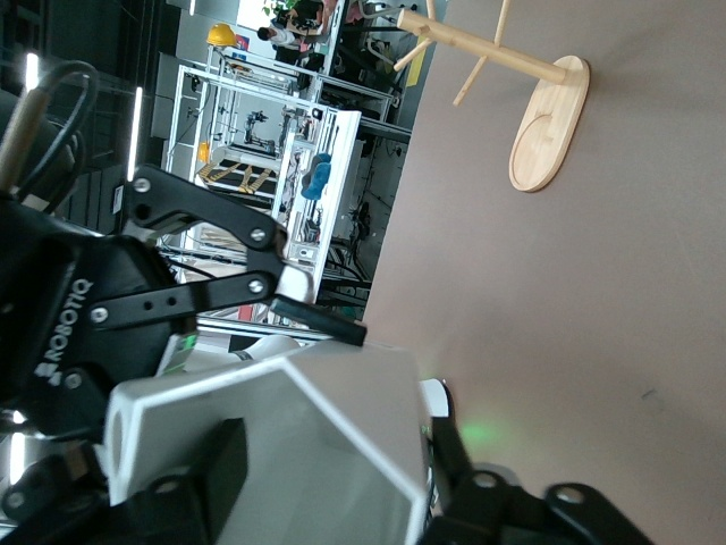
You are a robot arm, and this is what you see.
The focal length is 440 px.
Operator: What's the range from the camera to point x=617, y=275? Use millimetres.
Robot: 560
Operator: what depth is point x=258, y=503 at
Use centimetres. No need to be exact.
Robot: 16
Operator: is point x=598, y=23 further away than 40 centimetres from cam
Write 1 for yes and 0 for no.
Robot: 1
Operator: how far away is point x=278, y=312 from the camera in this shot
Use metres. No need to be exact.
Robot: 0.19
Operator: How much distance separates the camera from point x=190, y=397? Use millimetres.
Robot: 136
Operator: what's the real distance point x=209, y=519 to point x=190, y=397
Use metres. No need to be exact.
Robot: 0.04
